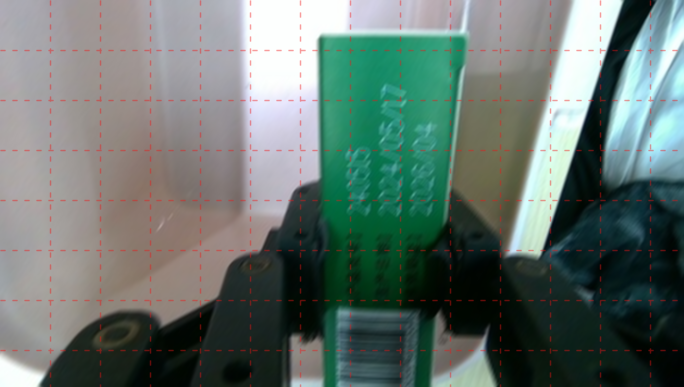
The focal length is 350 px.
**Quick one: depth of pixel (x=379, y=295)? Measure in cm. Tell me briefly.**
It's roughly 8.6 cm from the lens.

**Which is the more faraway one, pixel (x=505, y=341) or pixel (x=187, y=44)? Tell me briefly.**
pixel (x=187, y=44)

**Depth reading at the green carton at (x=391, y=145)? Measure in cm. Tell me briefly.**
I'd say 7.7 cm.

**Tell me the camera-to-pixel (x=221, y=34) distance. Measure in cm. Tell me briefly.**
Roughly 19.1 cm from the viewpoint.

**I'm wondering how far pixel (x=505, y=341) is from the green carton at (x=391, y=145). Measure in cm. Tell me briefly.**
I get 4.6 cm.

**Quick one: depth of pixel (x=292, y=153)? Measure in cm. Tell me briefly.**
Maybe 21.6 cm.

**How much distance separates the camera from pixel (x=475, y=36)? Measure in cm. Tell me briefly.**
20.1 cm or so.

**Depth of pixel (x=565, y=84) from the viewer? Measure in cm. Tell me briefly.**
It's about 21.3 cm away.

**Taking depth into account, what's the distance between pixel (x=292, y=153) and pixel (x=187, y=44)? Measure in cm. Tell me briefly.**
roughly 8.3 cm

